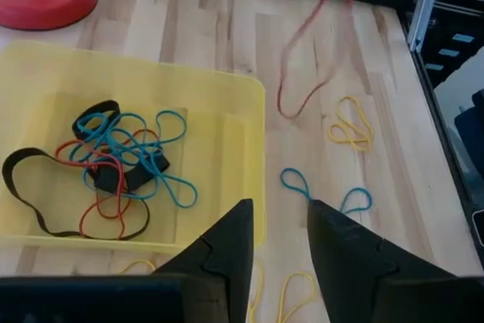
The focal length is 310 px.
**Question:** Say how far the tool tip is from the translucent yellow bin near (x=48, y=80).
**Answer:** roughly 13.3 inches

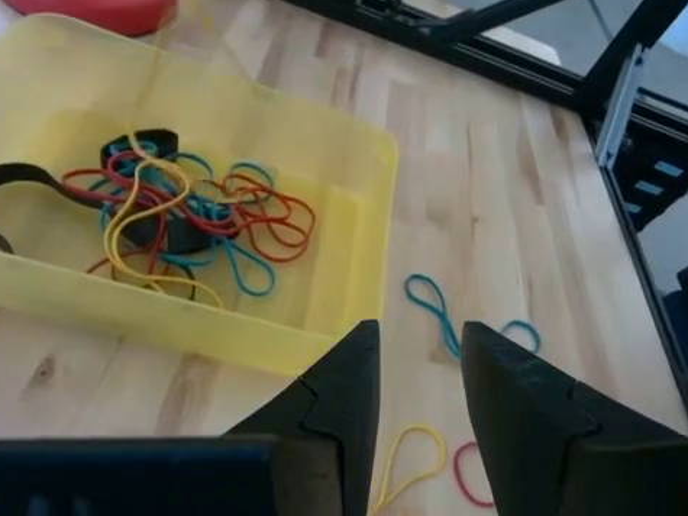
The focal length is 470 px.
**Question:** Say how far the tool tip is from the translucent yellow bin near (x=34, y=103).
**Answer:** roughly 13.5 inches

